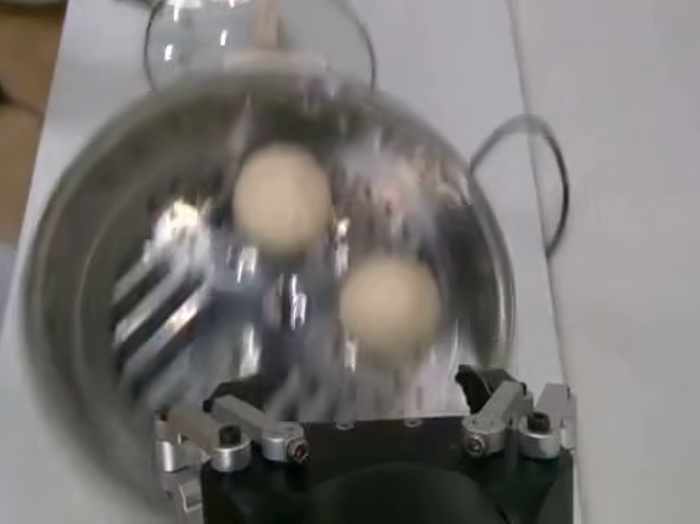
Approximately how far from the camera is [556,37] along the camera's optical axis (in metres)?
0.651

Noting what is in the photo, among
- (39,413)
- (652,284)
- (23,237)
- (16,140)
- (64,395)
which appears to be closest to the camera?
(64,395)

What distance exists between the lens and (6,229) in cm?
113.5

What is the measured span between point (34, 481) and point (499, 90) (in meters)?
0.695

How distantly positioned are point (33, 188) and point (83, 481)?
0.979 feet

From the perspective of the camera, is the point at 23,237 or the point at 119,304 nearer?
the point at 119,304

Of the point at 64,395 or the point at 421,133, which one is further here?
the point at 421,133

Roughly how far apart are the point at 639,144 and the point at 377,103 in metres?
0.495

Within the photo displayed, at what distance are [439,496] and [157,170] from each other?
317mm

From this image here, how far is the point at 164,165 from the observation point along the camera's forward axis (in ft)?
1.177

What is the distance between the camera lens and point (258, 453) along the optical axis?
0.488 ft

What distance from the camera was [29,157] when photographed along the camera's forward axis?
1208mm

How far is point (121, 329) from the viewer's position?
12.56 inches

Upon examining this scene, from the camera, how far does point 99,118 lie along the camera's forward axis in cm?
51.8

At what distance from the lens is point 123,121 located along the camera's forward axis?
0.960 feet

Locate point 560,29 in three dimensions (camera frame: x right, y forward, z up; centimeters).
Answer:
(29.4, 66.5, 32.5)

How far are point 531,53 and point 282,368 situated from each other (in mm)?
564

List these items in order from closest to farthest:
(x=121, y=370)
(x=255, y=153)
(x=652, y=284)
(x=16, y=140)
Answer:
(x=121, y=370) → (x=255, y=153) → (x=652, y=284) → (x=16, y=140)

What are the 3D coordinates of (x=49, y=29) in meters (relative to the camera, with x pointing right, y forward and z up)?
(-0.884, 1.353, 0.683)

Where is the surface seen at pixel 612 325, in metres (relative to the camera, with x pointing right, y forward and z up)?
(0.312, 0.563, -0.076)

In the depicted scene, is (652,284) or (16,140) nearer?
(652,284)

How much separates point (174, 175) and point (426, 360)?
0.788 feet

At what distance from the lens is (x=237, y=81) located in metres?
0.332
